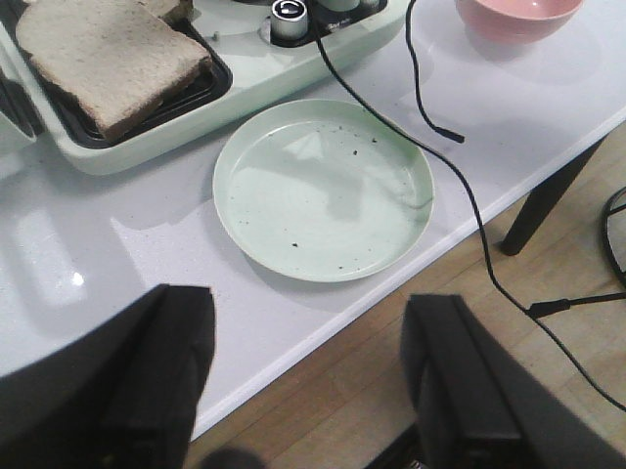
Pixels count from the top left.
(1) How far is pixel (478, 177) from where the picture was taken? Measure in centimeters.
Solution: 43.3
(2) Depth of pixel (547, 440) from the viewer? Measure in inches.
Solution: 2.7
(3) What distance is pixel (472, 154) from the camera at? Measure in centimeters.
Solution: 44.7
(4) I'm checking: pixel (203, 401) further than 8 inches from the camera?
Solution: Yes.
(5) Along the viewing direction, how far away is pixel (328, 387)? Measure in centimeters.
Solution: 110.3
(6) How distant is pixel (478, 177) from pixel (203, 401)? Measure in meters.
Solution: 0.294
